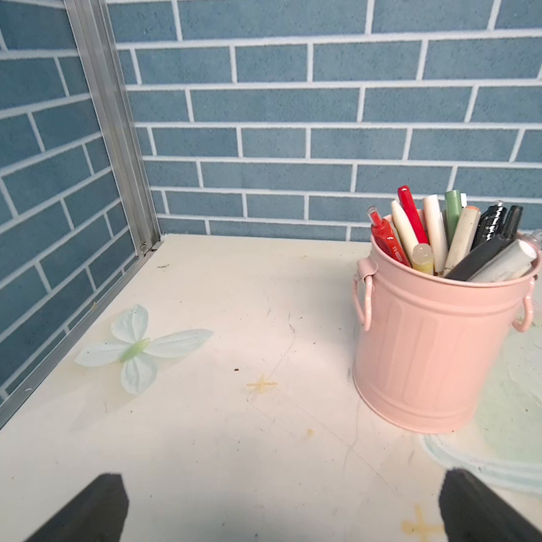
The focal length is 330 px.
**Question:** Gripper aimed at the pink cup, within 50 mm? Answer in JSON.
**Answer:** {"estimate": false}

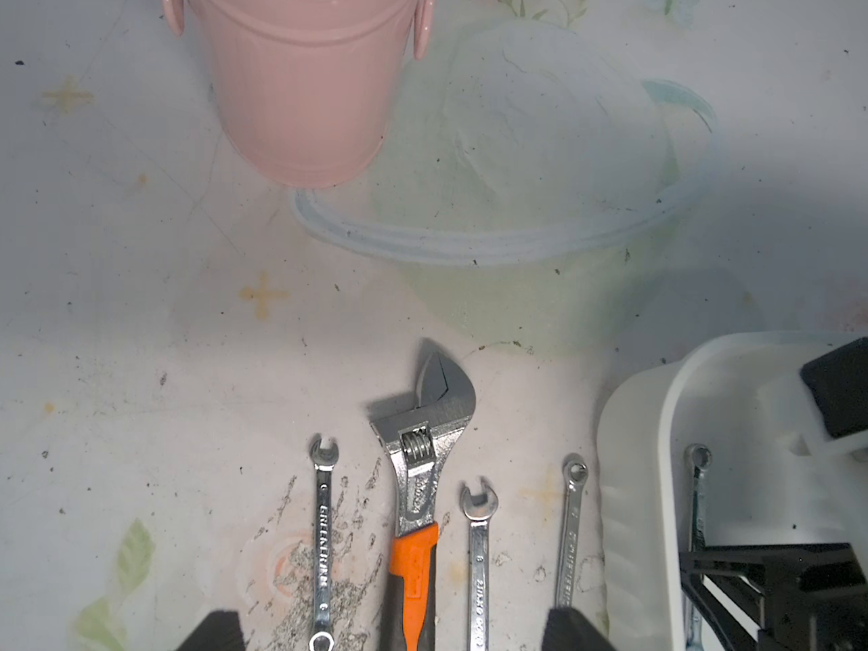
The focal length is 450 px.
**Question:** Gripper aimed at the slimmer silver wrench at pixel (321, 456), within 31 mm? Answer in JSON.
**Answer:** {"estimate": false}

